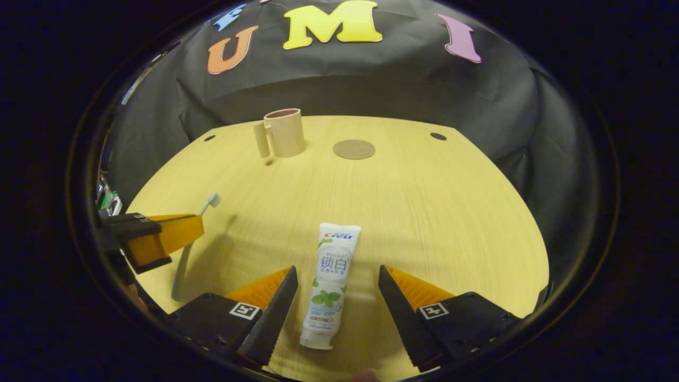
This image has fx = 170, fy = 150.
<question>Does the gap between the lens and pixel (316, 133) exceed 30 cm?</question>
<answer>yes</answer>
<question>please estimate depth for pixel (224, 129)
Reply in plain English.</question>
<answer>About 55.1 cm.</answer>
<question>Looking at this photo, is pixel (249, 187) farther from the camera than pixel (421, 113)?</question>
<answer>no</answer>
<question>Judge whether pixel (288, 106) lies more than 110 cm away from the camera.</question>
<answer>no</answer>
